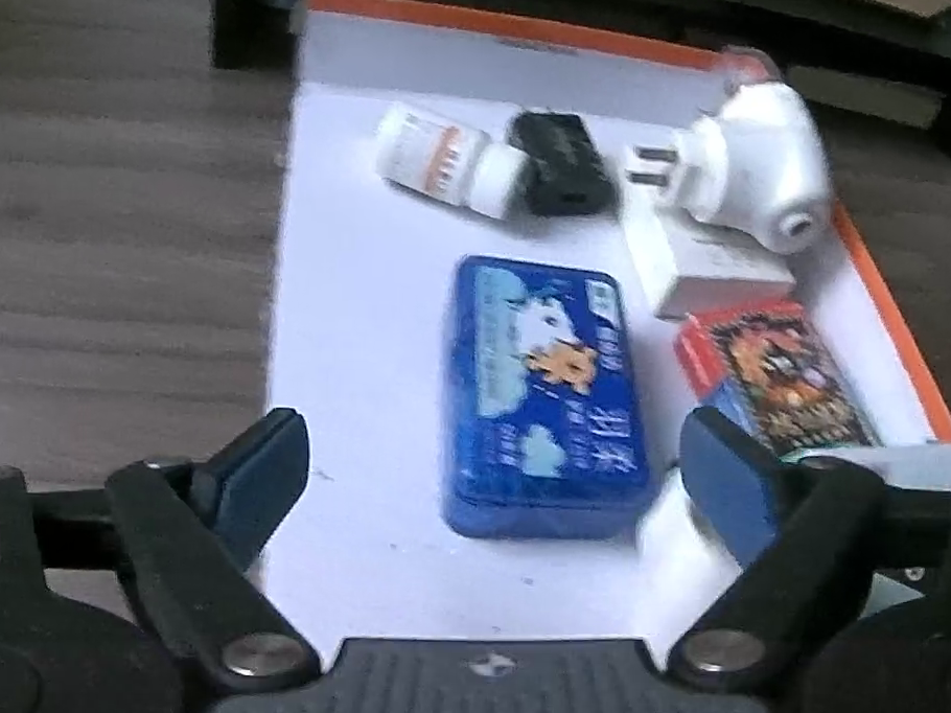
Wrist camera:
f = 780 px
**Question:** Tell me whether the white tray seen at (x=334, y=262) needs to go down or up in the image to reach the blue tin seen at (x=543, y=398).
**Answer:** down

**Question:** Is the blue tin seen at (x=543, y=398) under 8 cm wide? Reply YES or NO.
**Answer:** YES

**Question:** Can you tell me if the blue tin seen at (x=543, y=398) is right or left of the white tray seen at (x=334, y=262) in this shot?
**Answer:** right

